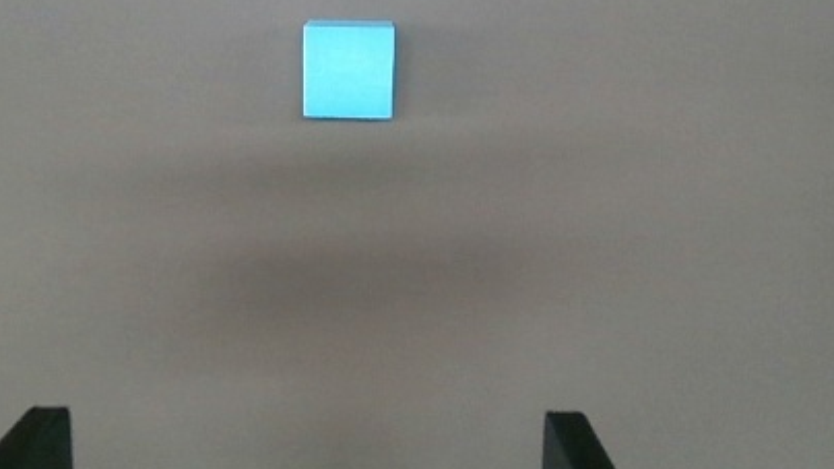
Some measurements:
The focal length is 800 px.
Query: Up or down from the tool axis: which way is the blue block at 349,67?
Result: up
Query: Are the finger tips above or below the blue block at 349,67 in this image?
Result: below
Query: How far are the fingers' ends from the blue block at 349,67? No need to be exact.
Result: 0.38 meters
